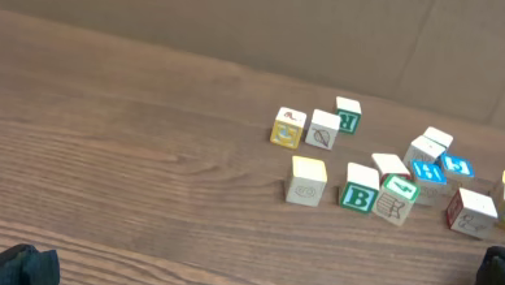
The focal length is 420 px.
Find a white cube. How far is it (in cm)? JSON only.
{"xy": [325, 121], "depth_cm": 46.2}
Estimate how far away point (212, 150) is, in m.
0.42
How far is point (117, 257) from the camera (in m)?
0.29
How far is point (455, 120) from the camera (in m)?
0.61
